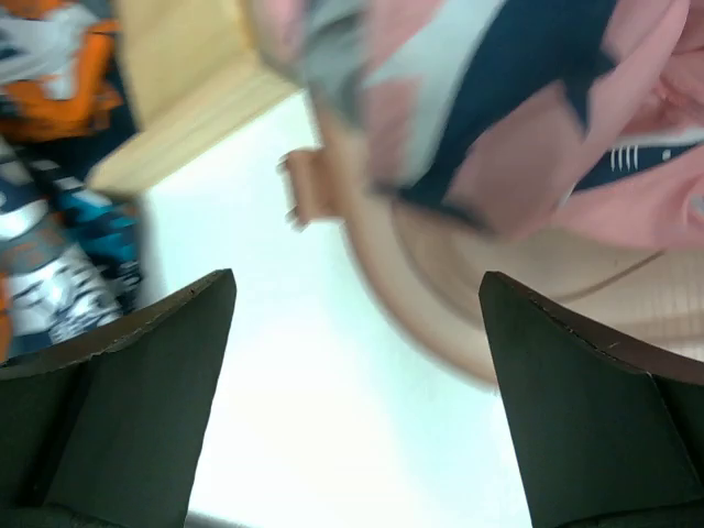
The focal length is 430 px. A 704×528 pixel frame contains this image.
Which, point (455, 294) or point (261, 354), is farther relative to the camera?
point (261, 354)

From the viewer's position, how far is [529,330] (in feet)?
0.365

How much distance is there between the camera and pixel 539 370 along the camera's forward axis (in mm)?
105

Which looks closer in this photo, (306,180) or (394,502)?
(306,180)

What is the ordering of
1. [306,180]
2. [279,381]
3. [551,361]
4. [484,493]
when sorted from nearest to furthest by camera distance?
1. [551,361]
2. [306,180]
3. [484,493]
4. [279,381]

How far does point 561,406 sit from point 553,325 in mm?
18

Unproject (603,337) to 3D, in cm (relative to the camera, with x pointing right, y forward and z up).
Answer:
(5.2, 9.0, -1.5)

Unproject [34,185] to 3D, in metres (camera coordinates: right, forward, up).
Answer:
(-0.261, 0.344, 0.066)

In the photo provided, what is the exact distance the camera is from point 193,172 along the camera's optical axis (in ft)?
1.397

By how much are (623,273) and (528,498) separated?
12.9 centimetres

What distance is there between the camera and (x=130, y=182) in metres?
0.396

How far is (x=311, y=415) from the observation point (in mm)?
335

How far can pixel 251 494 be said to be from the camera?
36.2cm

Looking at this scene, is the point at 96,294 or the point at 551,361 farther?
the point at 96,294

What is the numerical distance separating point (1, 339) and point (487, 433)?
0.346 metres

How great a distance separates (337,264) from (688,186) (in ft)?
0.735

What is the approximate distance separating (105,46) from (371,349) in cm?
40.5

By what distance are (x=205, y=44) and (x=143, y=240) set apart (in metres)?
0.207

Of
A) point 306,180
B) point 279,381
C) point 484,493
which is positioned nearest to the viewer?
point 306,180

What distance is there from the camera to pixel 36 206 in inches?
12.83

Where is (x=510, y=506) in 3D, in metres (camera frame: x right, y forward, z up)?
(0.093, 0.256, -0.144)

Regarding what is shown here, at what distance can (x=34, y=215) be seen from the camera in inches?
12.67

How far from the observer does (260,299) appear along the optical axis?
37.0 cm
